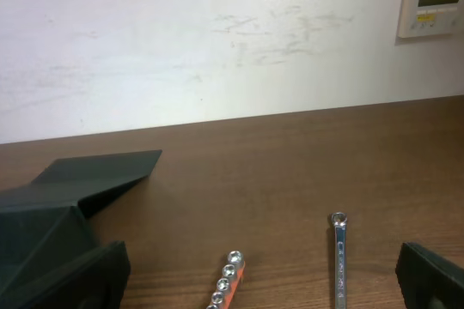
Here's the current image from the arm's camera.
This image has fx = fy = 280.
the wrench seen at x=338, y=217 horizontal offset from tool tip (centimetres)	right by 9.2
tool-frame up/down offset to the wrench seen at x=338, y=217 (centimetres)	down by 14.4
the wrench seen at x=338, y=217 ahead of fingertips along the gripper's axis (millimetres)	209
